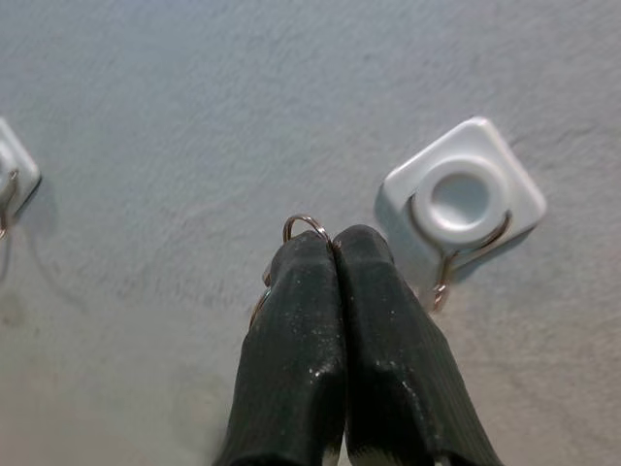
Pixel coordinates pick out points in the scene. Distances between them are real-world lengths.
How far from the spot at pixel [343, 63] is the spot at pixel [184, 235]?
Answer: Best guess: 0.106m.
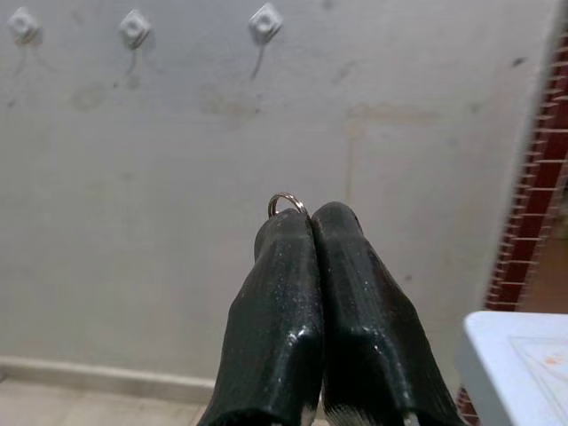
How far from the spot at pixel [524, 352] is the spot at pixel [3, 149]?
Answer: Best guess: 1.018m.
